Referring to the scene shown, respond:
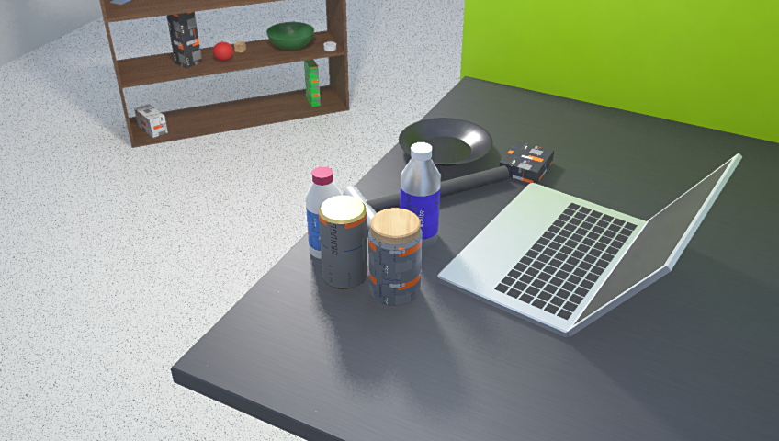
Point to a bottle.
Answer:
[422, 191]

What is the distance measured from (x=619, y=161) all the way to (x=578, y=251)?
31.1 cm

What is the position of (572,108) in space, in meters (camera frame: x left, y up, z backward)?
(-0.369, 0.225, -1.563)

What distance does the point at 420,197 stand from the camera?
44.75 inches

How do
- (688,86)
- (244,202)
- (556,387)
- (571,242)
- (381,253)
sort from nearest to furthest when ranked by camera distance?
(556,387) → (381,253) → (571,242) → (688,86) → (244,202)

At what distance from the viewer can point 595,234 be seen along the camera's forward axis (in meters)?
1.20

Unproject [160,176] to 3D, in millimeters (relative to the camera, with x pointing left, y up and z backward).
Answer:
(836, 159, -2833)

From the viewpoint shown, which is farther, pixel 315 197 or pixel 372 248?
pixel 315 197

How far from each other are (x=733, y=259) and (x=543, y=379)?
15.96 inches

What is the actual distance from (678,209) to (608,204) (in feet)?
0.64

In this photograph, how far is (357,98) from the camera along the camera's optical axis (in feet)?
10.98

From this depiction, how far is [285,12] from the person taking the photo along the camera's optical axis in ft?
13.70

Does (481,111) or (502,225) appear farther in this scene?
(481,111)

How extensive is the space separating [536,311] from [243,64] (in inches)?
87.04

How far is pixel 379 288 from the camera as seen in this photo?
1.06 meters

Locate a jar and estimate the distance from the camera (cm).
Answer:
(395,256), 102.4 cm

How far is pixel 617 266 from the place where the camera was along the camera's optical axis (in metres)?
1.11

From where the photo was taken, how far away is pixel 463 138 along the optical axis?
1453 mm

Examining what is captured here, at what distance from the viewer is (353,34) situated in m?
3.93
